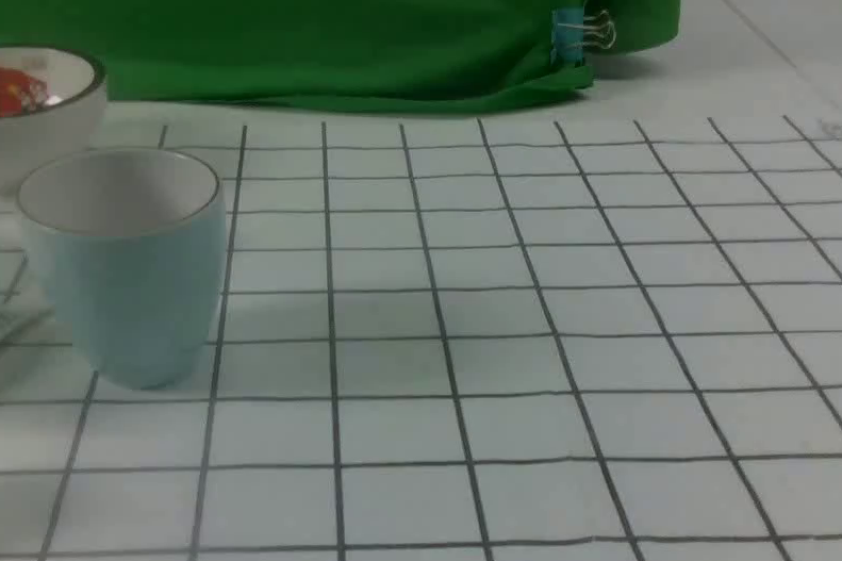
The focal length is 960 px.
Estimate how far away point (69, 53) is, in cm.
52.0
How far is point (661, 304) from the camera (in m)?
0.43
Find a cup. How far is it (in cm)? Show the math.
Position in the image: (122, 207)
Edges: (114, 149), (138, 387)
Size in the image = √((138 − 114)² + (387 − 149)²) = 239 px
Physical size ≈ 9.2 cm
Distance = focal length × physical size ÷ size in the image = 960 × 9.2 ÷ 239 = 37.0 cm
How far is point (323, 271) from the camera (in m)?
0.45
